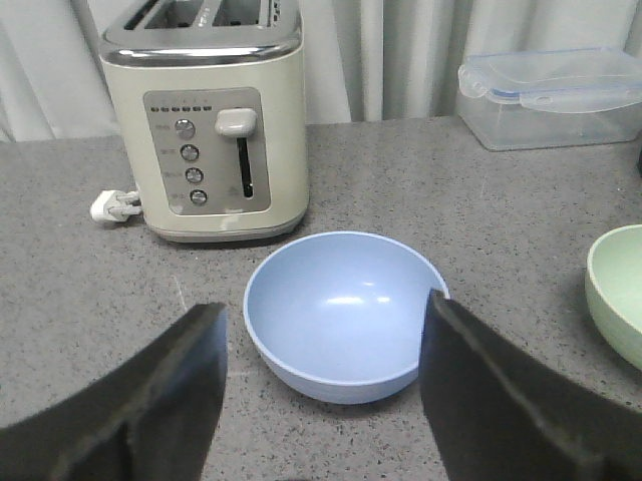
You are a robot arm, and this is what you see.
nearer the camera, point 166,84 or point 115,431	point 115,431
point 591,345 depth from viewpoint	35.4 cm
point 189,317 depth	10.4 cm
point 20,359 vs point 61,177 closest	point 20,359
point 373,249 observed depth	37.1 cm
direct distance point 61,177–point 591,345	53.8 cm
